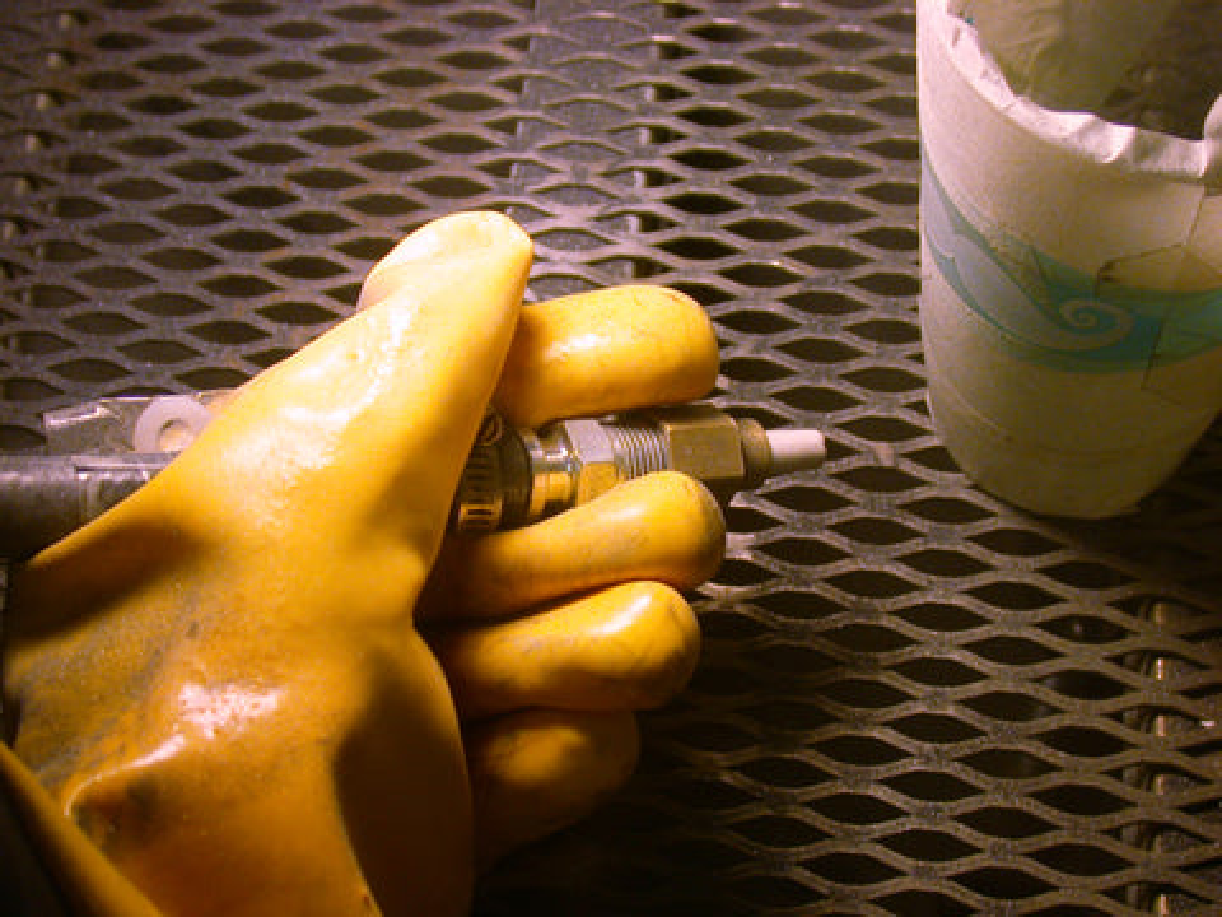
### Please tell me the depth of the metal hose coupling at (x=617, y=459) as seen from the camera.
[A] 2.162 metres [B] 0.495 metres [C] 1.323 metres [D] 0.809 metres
B

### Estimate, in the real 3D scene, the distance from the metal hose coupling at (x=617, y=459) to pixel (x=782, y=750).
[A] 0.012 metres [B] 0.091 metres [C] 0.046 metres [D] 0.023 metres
B

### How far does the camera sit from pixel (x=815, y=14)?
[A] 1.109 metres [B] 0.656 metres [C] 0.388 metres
B

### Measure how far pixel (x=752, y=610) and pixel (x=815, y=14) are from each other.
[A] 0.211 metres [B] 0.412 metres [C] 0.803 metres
A

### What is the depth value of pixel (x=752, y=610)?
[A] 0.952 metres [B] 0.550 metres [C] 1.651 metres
B

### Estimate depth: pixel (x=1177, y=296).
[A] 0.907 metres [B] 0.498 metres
B

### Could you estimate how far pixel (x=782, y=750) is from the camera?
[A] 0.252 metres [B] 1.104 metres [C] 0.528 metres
C

